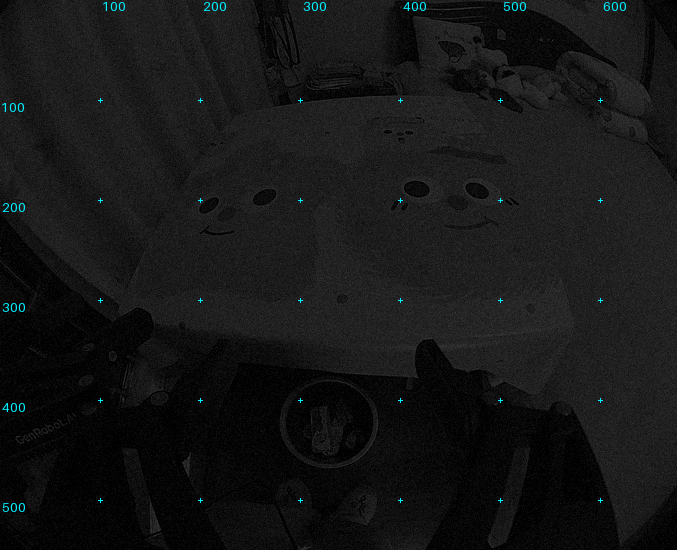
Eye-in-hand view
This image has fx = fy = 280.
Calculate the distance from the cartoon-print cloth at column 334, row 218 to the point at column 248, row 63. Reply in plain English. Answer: Around 1.006m.
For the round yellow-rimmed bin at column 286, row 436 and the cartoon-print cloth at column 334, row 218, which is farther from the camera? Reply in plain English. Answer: That would be the round yellow-rimmed bin.
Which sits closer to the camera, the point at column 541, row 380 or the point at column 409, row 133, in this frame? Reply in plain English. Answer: That would be the point at column 541, row 380.
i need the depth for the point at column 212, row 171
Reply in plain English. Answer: That's 0.523m.
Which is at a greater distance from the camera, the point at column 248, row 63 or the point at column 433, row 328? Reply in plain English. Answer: Farther: the point at column 248, row 63
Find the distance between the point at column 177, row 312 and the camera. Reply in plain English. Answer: 0.341m.
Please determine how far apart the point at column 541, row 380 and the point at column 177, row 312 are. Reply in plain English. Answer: Close to 0.554m.
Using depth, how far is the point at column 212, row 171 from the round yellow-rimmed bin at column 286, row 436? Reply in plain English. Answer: About 0.661m apart.
